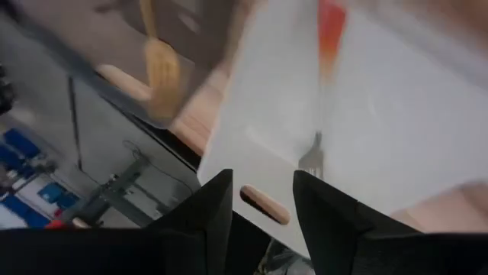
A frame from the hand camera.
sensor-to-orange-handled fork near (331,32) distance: 163 mm
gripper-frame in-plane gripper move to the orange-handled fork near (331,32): right: 47 mm / up: 67 mm
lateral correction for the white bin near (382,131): right: 96 mm
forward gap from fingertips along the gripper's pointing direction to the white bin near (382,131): 85 mm
